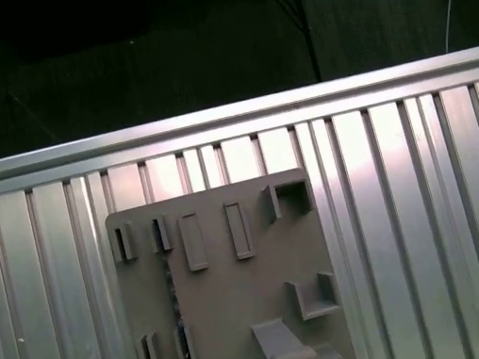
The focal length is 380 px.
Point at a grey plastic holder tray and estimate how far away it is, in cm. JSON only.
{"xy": [241, 245], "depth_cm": 36.3}
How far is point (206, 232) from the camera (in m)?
0.370
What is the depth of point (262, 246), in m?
0.372
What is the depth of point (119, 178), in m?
0.380
